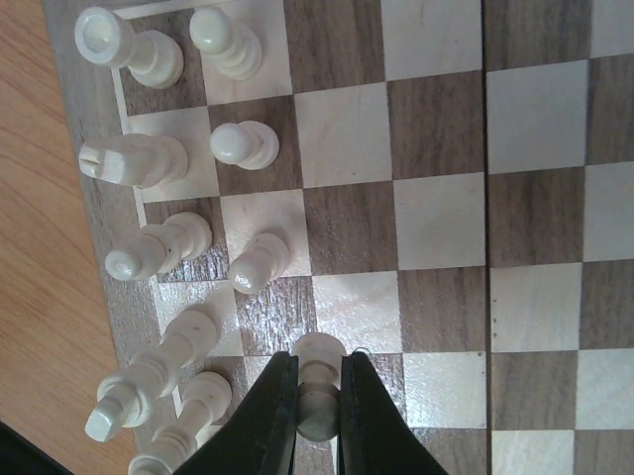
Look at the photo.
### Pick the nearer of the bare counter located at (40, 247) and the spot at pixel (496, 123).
The spot at pixel (496, 123)

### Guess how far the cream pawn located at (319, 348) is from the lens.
Approx. 10.2 cm

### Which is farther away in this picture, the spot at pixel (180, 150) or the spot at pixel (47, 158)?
The spot at pixel (47, 158)

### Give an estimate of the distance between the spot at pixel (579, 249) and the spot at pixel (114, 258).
Approx. 13.8 cm

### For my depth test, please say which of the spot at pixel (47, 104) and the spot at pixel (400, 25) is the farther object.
The spot at pixel (47, 104)

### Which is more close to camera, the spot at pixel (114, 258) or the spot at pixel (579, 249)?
The spot at pixel (114, 258)

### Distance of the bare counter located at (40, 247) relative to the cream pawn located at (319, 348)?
Approx. 15.3 cm

